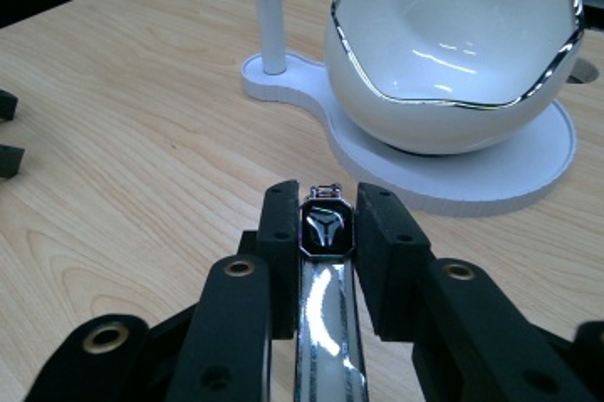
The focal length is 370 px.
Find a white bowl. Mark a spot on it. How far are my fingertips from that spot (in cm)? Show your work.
Where the fingertips would meet: at (326, 222), depth ≈ 11.2 cm
White bowl: at (450, 69), depth ≈ 25.7 cm
Ahead = object depth - fingertip depth = 25.7 - 11.2 = 14.5 cm
Right of the fingertips ≈ 9.9 cm
Down from the fingertips ≈ -10.0 cm
Straight-line distance = √(ahead² + right² + down²) = √(14.5² + 9.9² + (-10.0)²) = 20.2 cm
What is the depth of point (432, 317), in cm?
6.9
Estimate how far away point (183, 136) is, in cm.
28.2
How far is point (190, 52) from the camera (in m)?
0.365
